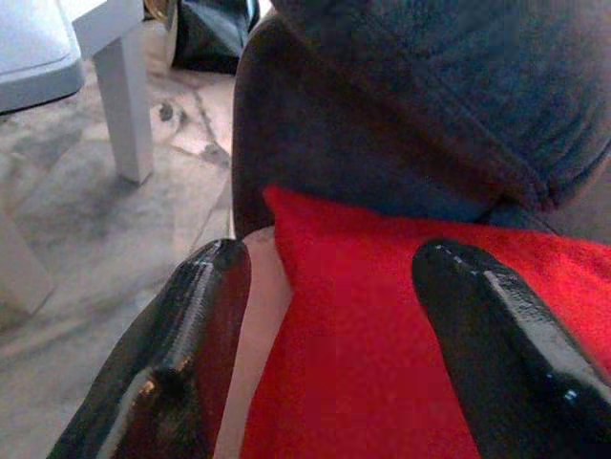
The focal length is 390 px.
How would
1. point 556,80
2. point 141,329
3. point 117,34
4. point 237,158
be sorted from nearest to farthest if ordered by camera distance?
point 141,329 < point 556,80 < point 237,158 < point 117,34

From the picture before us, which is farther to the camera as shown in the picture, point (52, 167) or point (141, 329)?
point (52, 167)

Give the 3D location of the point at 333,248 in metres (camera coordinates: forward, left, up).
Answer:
(0.244, -0.015, -0.012)

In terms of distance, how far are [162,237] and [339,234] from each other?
20.27 inches

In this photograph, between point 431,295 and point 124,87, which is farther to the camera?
point 124,87

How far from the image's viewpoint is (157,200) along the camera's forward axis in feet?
2.355

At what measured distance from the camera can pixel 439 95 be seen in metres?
0.198

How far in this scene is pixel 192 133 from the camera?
0.824 meters

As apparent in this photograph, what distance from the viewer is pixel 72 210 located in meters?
0.667

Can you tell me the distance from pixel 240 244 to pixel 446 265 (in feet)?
0.161

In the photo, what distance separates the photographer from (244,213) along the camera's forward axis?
403mm

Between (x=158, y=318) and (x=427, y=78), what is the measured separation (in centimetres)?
17.9

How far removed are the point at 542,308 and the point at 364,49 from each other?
167 millimetres

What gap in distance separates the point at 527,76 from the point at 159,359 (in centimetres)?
20.4

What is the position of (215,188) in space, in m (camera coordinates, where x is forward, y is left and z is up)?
(0.760, 0.185, 0.080)

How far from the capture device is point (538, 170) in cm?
22.0

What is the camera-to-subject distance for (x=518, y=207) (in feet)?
0.867

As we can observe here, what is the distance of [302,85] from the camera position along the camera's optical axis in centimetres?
25.2

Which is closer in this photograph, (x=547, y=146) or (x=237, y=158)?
(x=547, y=146)

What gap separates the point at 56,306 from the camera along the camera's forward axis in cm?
58.0

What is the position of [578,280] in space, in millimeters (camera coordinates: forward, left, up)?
(232, -162, -31)

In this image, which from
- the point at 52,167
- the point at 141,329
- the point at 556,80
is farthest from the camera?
the point at 52,167

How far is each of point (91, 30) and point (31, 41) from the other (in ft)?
0.483
